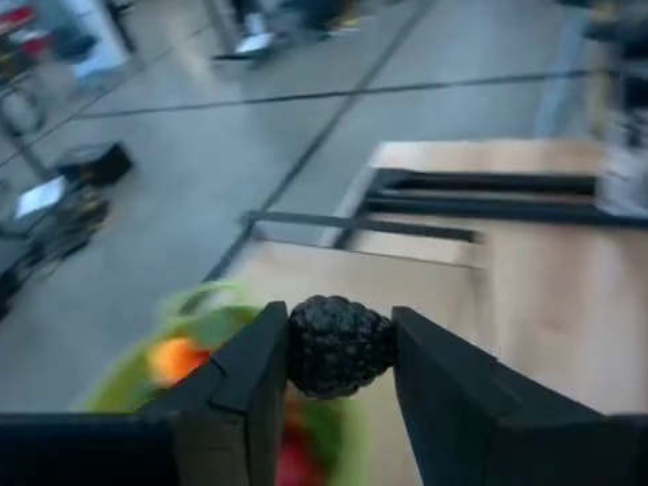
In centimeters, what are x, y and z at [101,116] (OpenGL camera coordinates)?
(-219.5, 124.7, -419.1)

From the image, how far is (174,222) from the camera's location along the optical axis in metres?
2.42

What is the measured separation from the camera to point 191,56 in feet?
15.41

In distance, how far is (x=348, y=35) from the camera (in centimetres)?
401.8

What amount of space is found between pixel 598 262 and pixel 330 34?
4.11 metres

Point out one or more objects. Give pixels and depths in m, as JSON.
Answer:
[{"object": "lime-green bowl", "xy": [155, 371], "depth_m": 0.230}]

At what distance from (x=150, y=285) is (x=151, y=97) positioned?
2.85 metres

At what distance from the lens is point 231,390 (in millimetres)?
64

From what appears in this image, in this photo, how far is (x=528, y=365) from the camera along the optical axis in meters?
0.41

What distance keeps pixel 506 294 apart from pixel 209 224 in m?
1.99

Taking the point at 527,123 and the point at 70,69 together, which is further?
the point at 70,69

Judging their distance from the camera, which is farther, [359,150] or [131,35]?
[131,35]

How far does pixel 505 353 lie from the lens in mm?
423

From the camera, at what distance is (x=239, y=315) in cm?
24.5

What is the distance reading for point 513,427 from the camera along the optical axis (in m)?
0.06

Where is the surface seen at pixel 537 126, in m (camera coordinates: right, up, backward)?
(1.038, 0.568, -2.182)

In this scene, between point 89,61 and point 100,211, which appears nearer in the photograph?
point 100,211

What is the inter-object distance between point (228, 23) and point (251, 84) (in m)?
0.96
